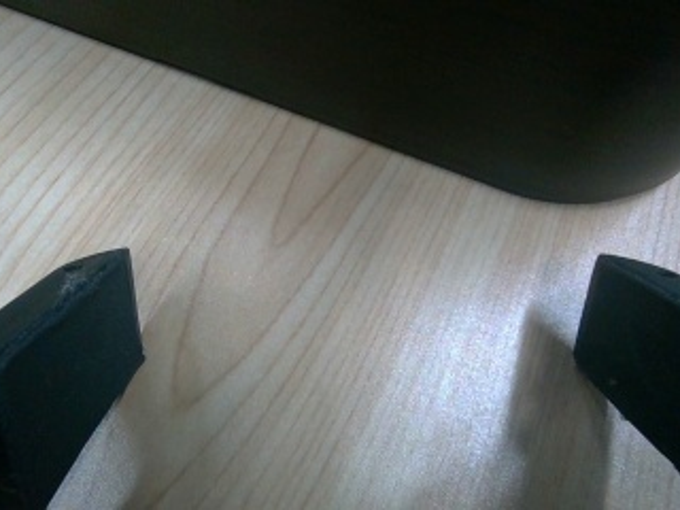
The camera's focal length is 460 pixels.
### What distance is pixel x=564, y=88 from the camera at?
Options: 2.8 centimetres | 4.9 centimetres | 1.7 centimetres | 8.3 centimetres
8.3 centimetres

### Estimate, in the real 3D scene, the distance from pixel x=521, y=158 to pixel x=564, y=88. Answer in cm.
2.0 centimetres

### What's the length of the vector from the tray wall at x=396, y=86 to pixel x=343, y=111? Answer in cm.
1.8 centimetres

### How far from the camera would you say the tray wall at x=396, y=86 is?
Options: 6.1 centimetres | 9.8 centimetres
9.8 centimetres

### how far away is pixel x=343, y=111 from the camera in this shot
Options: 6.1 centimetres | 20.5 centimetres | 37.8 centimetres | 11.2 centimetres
11.2 centimetres

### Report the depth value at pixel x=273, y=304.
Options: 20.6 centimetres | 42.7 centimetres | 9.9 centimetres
9.9 centimetres

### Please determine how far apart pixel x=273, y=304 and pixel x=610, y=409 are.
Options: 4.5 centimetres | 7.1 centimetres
7.1 centimetres

